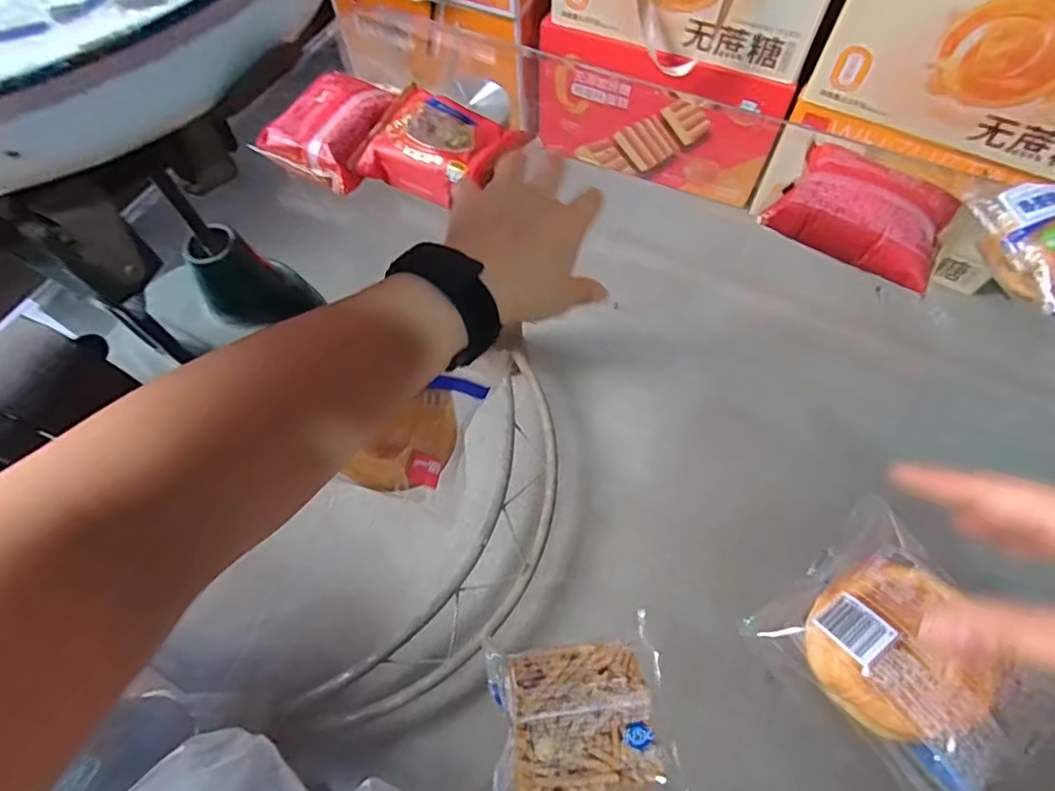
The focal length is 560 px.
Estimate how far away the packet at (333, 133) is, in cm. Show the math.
Edges: (350, 75), (300, 174)
Physical span: about 9.4 cm
Span in pixels = sqrt((350 - 300)^2 + (174 - 75)^2) = 111 px
Depth = focal length * physical span / span in pixels = 560 * 9.4 / 111 = 47.4 cm
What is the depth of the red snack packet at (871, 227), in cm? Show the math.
Edges: (762, 211), (929, 280)
Physical span: about 13.0 cm
Span in pixels = sqrt((929 - 762)^2 + (280 - 211)^2) = 181 px
Depth = focal length * physical span / span in pixels = 560 * 13.0 / 181 = 40.2 cm
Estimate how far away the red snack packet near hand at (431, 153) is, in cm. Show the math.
Edges: (354, 169), (530, 136)
Physical span: about 14.4 cm
Span in pixels = sqrt((530 - 354)^2 + (169 - 136)^2) = 179 px
Depth = focal length * physical span / span in pixels = 560 * 14.4 / 179 = 45.1 cm
